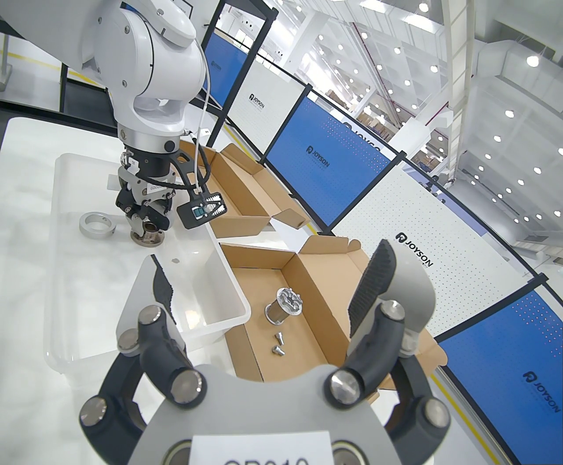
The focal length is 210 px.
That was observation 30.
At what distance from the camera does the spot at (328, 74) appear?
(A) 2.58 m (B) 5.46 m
(B) 5.46 m
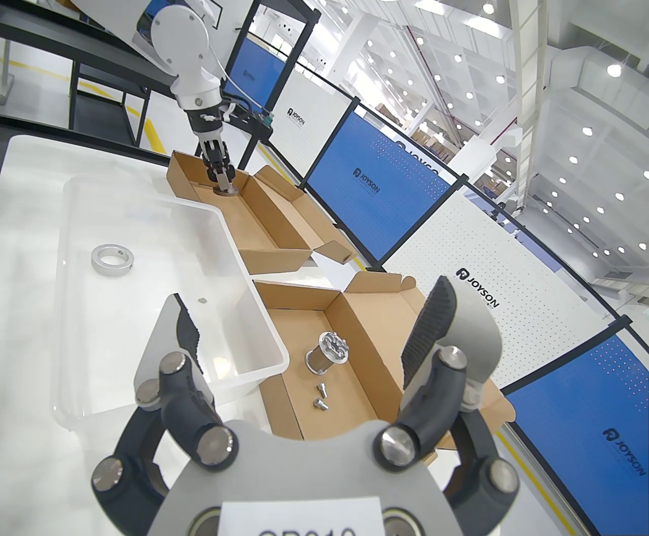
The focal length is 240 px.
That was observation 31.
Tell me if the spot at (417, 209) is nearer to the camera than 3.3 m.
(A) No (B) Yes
(B) Yes
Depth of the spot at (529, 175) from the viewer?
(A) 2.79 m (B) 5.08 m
(B) 5.08 m
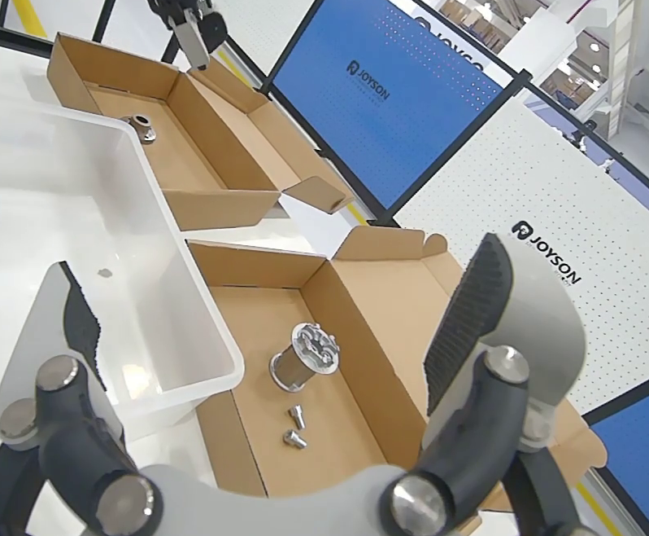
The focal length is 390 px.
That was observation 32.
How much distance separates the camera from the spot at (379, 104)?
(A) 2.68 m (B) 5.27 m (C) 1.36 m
(A) 2.68 m
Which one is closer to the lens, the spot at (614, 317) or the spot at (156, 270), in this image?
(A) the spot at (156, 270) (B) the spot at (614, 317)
(A) the spot at (156, 270)
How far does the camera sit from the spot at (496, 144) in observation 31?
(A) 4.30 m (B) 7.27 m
(A) 4.30 m
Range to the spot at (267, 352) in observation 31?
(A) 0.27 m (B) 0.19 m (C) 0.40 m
(A) 0.27 m
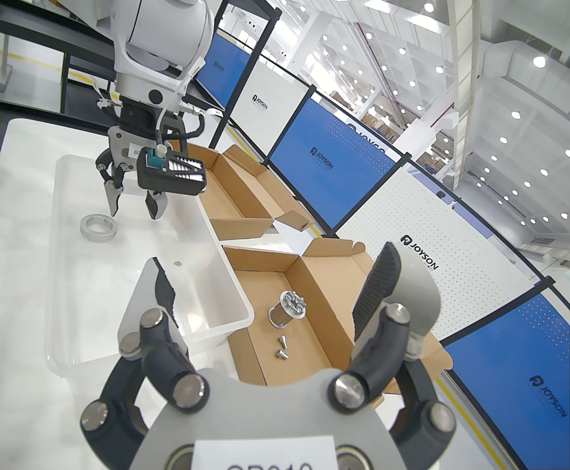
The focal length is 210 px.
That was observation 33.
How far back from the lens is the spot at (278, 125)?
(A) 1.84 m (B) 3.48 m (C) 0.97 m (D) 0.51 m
(B) 3.48 m
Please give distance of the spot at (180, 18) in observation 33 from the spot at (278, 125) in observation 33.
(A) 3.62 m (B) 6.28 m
(A) 3.62 m
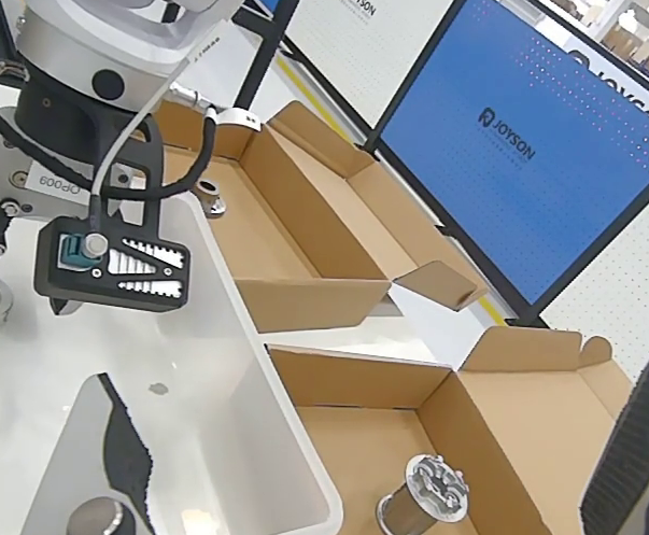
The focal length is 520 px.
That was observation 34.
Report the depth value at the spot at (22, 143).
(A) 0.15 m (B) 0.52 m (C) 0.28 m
(C) 0.28 m
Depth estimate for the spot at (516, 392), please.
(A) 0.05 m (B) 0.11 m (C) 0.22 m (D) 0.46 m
(D) 0.46 m
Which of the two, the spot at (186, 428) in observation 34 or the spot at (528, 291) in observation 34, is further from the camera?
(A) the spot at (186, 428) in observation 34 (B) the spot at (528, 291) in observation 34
(B) the spot at (528, 291) in observation 34
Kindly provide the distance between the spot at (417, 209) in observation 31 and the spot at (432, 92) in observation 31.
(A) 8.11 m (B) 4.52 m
(B) 4.52 m
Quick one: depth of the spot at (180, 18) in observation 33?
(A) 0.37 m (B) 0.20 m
(B) 0.20 m
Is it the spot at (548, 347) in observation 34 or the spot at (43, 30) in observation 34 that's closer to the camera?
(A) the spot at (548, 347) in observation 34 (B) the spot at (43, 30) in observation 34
(B) the spot at (43, 30) in observation 34
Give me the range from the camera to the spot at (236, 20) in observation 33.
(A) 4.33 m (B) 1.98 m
(A) 4.33 m
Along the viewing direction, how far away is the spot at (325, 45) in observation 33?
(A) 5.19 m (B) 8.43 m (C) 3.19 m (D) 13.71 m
(A) 5.19 m
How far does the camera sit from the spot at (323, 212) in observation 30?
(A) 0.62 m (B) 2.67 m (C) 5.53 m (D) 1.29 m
(B) 2.67 m
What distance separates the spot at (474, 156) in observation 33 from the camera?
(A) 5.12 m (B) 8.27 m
(A) 5.12 m
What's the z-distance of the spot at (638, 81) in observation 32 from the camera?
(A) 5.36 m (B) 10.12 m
(A) 5.36 m
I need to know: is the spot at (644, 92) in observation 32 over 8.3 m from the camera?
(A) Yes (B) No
(B) No
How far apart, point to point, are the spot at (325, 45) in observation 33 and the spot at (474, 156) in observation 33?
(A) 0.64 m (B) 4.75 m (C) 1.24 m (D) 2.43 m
(B) 4.75 m
